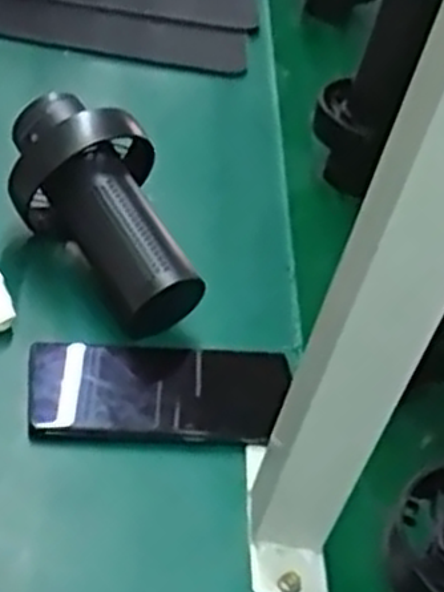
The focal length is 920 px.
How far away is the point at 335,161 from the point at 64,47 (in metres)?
0.279

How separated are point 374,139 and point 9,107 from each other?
29.9 centimetres

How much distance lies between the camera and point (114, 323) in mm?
593

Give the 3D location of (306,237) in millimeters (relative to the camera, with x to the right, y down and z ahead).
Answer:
(71, -49, 798)

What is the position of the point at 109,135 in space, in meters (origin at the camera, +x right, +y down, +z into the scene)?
(-0.073, -0.104, 0.605)

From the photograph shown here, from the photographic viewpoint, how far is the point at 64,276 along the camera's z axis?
0.631m

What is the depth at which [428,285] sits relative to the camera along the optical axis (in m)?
0.397

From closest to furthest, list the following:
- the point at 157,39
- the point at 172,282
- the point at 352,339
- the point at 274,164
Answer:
the point at 352,339, the point at 172,282, the point at 274,164, the point at 157,39

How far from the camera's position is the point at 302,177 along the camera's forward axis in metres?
0.815

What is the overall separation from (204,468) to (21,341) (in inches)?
5.87

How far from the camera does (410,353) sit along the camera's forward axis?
42.9cm

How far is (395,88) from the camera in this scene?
2.260 ft

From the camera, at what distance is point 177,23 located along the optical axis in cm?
91.7

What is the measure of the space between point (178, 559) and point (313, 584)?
0.230 ft

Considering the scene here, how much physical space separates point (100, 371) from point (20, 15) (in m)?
0.452

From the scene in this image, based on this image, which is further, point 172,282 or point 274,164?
point 274,164

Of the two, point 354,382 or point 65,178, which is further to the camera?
point 65,178

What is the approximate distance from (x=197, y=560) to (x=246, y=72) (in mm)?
533

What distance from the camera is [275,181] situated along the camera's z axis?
0.775m

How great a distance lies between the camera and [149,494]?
1.652ft

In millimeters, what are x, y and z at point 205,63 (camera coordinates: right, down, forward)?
(-17, -217, 883)

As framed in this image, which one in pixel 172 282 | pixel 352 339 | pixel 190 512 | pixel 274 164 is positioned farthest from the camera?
pixel 274 164
